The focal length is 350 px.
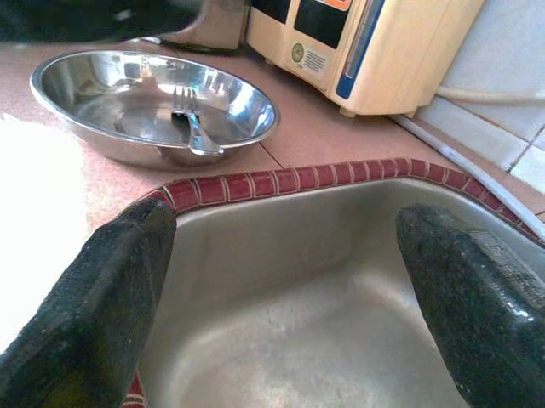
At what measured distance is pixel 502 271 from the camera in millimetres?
61

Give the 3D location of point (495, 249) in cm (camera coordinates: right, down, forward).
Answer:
(4.4, 1.0, 6.6)

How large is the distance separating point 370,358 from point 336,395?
2.04 inches

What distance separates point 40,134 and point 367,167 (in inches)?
9.80

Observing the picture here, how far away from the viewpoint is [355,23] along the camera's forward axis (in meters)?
0.303

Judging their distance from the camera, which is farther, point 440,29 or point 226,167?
point 440,29

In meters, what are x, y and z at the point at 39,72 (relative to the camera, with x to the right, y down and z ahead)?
(-0.147, -0.081, 0.215)

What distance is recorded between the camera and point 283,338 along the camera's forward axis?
317mm

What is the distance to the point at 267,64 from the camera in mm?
461

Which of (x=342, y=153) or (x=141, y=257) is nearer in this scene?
(x=141, y=257)

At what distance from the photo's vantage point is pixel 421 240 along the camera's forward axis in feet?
0.274

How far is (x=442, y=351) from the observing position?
76 mm

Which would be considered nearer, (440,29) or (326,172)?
(326,172)

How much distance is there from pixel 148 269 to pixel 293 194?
186 millimetres

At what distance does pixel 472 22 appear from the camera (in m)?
0.363

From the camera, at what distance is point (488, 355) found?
61mm

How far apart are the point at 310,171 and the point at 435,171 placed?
142 mm

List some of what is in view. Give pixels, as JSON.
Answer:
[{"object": "fork", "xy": [192, 128]}]
